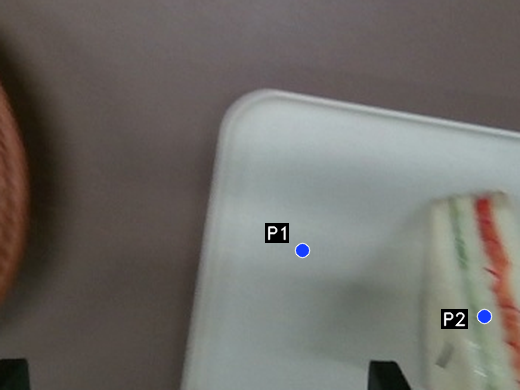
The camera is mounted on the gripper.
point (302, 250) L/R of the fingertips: right
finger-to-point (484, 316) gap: 211 mm
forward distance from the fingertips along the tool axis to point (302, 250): 241 mm
